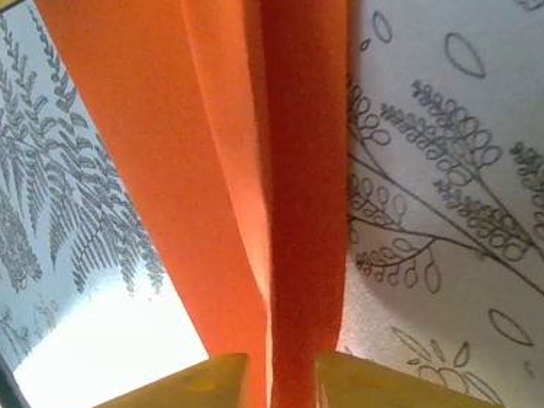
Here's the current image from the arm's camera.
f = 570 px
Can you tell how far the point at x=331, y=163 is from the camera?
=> Depth: 90 millimetres.
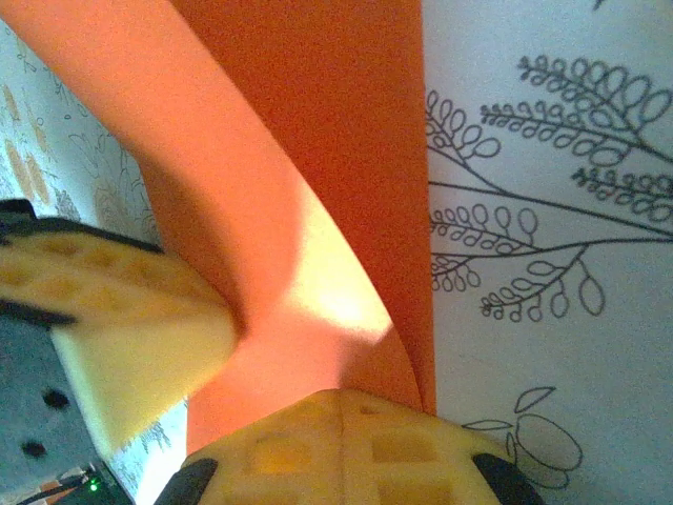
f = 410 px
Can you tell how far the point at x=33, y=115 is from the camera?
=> Depth: 190 millimetres.
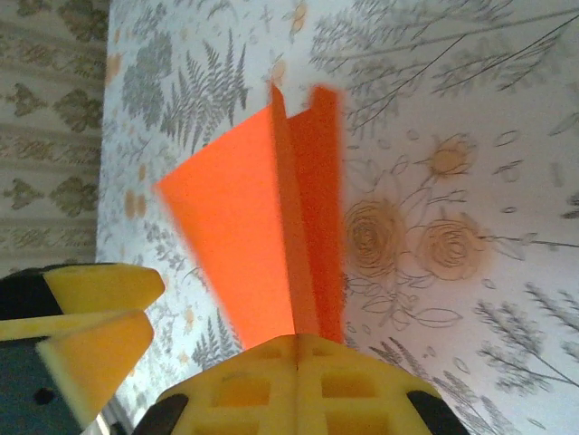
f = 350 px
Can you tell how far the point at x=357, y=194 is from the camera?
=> Depth: 186 millimetres.
